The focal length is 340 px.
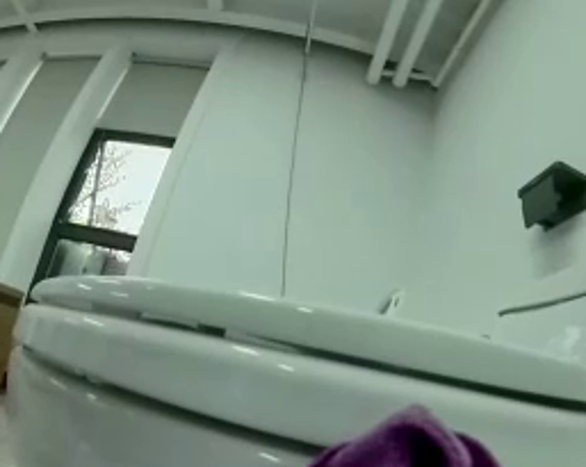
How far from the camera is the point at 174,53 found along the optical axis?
2.657 meters

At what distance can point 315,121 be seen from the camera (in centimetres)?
229.1

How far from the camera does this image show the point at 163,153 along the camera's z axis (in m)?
2.451

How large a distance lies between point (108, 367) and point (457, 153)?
196.7 cm

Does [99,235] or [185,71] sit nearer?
[99,235]

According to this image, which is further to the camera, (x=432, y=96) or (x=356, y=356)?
(x=432, y=96)

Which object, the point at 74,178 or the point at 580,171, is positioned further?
the point at 74,178

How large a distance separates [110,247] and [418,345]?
2.382 m

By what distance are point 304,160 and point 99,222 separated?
1.411 m

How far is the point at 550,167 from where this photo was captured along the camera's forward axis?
0.810 metres

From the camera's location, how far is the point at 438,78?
2.272m

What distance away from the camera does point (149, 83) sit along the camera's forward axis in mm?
2627

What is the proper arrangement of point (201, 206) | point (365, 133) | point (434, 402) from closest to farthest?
point (434, 402) → point (201, 206) → point (365, 133)

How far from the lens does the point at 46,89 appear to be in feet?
8.412

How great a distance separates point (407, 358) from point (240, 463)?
2.96 inches

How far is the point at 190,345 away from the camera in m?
0.127

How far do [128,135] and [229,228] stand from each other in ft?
3.946

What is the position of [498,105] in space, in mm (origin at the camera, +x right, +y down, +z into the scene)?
(883, -612, 1450)

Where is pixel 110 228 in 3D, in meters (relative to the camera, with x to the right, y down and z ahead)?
(-1.212, -0.084, 2.210)

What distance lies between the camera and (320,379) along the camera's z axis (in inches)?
4.60

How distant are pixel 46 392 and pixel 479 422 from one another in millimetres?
197

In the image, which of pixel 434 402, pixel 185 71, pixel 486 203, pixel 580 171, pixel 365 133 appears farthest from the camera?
pixel 185 71

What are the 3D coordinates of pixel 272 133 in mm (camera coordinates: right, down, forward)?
(-125, -629, 2230)
